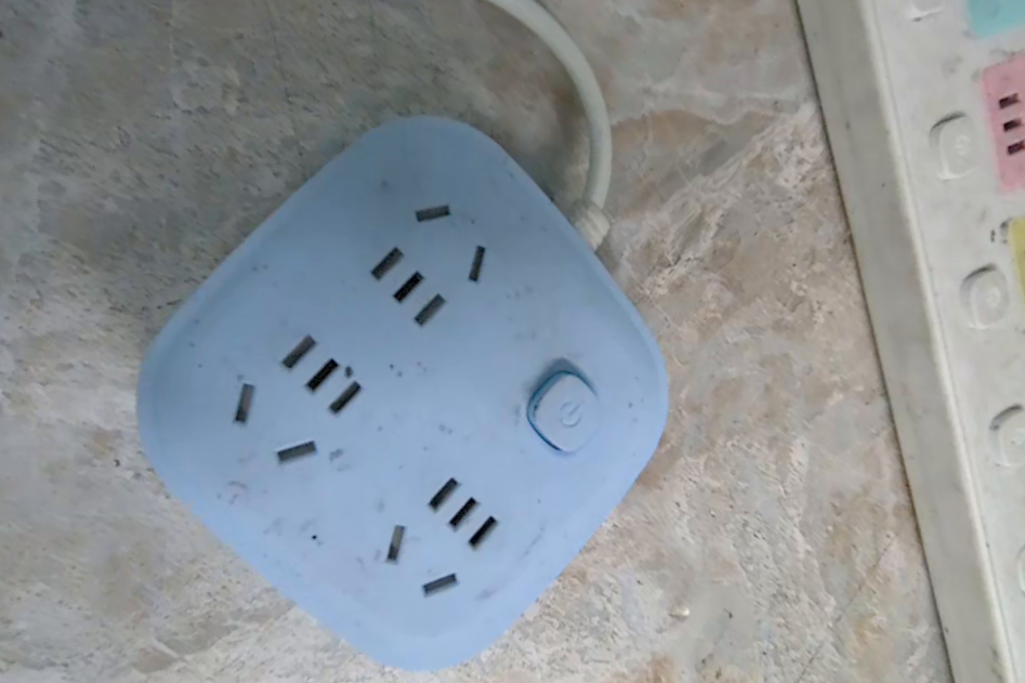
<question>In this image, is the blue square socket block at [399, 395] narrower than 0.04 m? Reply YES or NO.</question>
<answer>NO</answer>
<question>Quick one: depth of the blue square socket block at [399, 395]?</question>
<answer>About 16 cm</answer>
